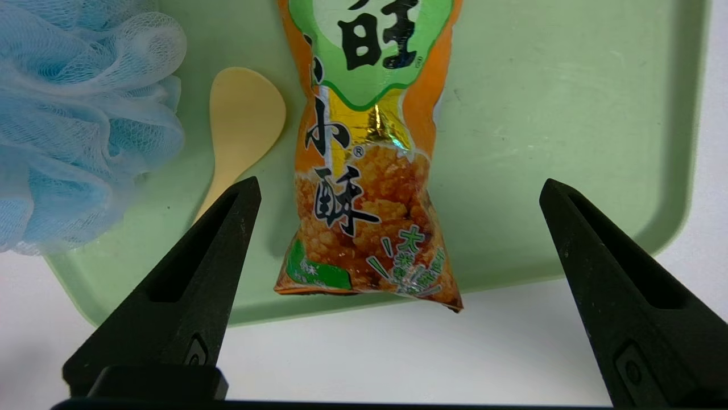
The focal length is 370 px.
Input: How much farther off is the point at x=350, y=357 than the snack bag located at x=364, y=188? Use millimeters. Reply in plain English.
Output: by 123 millimeters
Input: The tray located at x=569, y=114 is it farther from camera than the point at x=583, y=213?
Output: Yes.
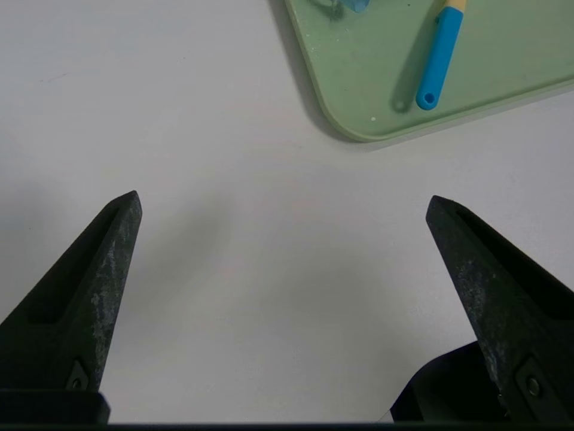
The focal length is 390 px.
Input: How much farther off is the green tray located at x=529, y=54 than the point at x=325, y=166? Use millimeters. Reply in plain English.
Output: by 38 millimeters
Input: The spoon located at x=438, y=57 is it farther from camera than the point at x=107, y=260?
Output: Yes.
